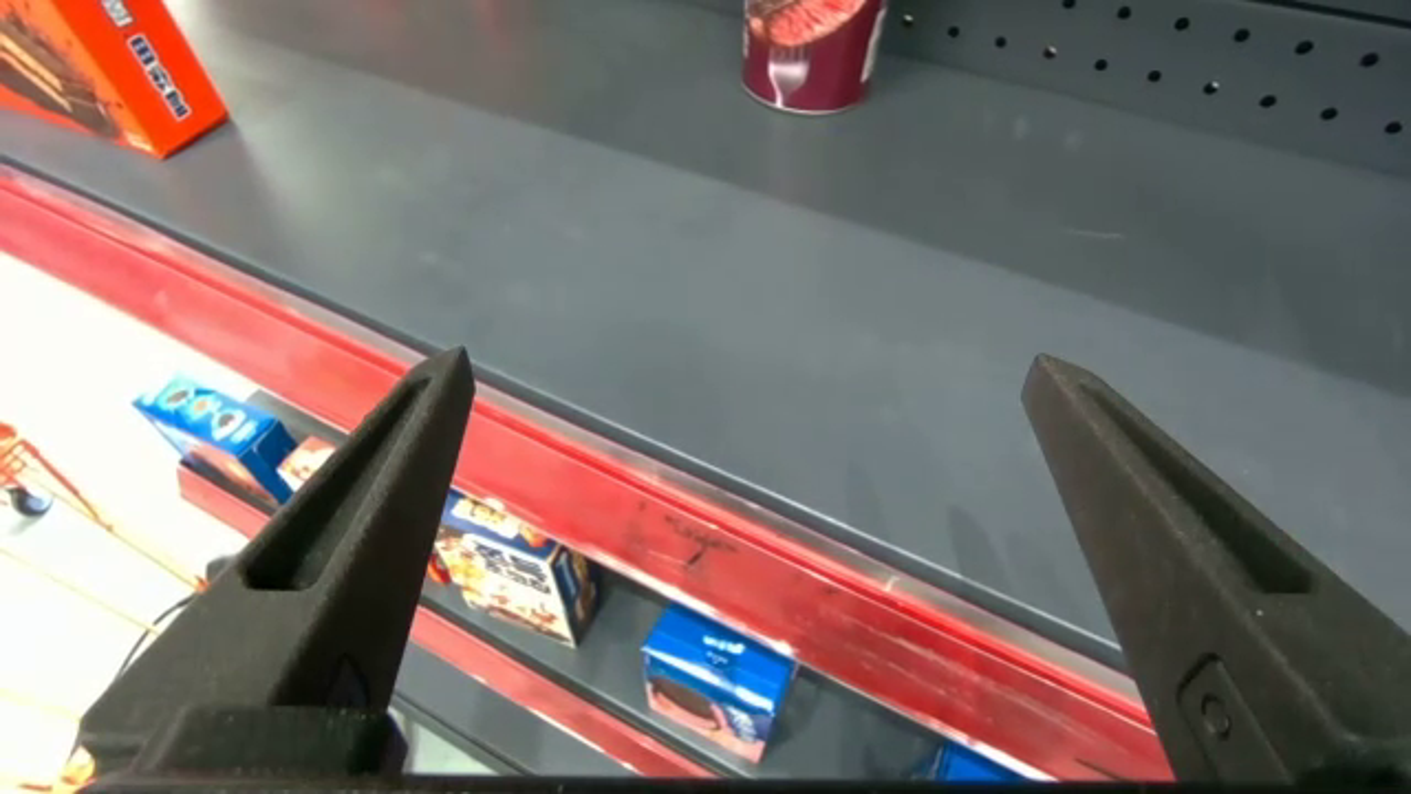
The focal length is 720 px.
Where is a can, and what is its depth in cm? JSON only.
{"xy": [810, 36], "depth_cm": 35.7}
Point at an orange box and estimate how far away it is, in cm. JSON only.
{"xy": [100, 69], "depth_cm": 30.9}
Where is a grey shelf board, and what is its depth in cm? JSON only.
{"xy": [772, 285], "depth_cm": 30.6}
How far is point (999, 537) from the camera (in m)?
0.236
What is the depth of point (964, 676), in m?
0.228
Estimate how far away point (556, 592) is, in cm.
53.1
